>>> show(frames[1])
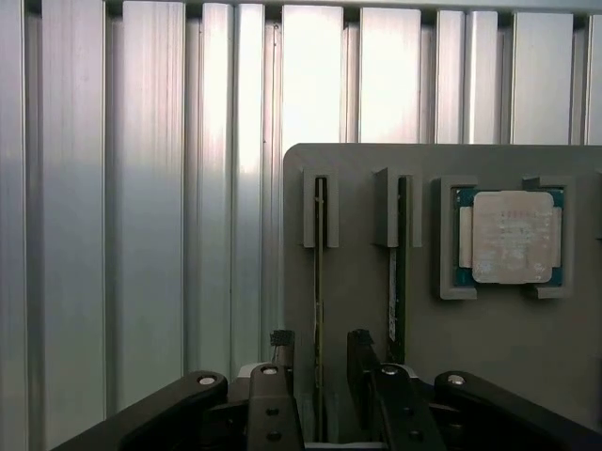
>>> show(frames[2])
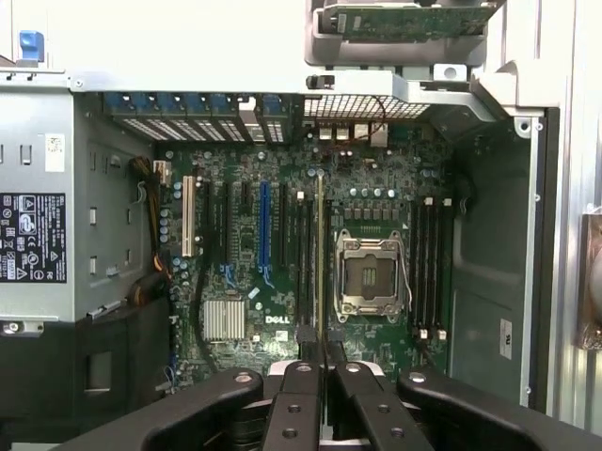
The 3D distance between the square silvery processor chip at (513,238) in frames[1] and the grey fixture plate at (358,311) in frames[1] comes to 80 millimetres.
